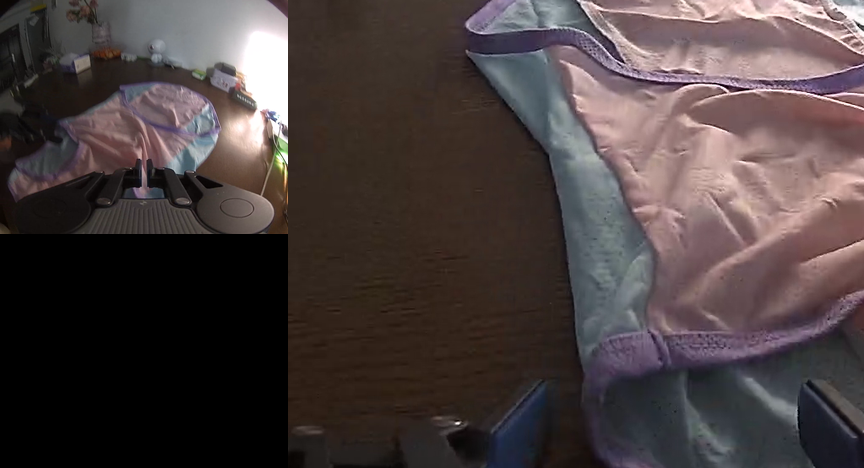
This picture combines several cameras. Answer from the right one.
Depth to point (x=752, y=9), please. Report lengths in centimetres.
35.2 cm

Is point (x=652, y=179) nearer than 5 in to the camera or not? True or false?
false

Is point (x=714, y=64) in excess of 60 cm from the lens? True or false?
false

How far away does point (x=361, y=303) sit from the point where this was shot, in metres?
0.198 m

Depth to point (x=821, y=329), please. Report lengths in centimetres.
17.5 cm

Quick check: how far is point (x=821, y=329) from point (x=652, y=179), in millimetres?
86 mm

